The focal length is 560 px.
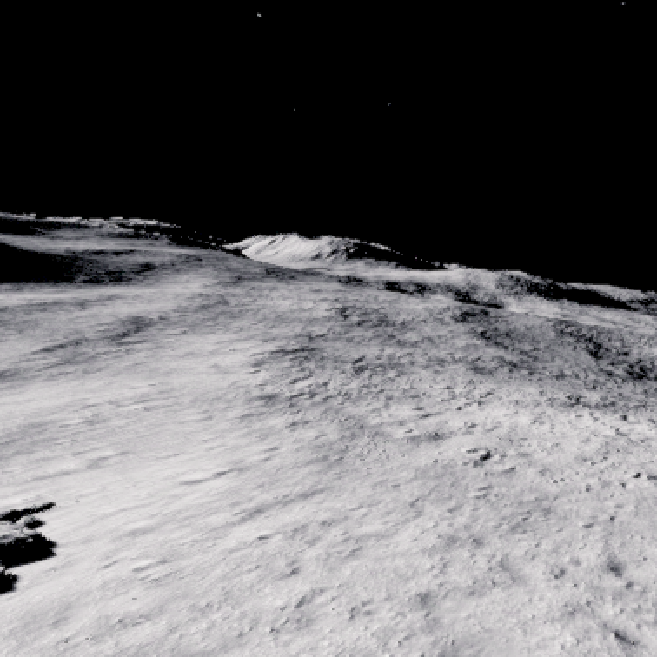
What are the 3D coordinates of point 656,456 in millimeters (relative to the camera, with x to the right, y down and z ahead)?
(13085, 5169, 20791)

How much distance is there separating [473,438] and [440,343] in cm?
4339

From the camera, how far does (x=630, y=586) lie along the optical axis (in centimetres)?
953

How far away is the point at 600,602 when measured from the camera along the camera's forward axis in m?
9.00

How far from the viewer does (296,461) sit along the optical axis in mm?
20351

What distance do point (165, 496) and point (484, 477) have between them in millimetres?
9962

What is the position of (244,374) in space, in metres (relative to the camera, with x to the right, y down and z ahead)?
(-6.36, 3.86, 43.85)

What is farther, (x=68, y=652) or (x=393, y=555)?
(x=393, y=555)

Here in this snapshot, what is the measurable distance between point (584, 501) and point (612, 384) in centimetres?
4303

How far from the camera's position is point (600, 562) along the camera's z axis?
10609 millimetres

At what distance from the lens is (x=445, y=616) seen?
344 inches

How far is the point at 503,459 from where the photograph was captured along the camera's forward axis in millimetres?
19827

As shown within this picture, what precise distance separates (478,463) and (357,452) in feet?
15.6

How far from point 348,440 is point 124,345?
36.9m

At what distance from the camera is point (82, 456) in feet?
78.1

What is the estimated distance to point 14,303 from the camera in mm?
74057

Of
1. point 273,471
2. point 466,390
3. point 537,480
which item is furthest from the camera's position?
point 466,390

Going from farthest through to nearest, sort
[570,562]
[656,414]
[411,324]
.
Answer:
[411,324], [656,414], [570,562]

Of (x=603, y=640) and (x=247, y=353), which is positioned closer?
(x=603, y=640)

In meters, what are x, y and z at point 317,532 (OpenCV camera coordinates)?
(-0.22, 4.87, 12.82)

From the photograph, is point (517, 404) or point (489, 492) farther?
point (517, 404)

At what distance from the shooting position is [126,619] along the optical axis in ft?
31.0

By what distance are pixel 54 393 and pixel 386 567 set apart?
33.3m
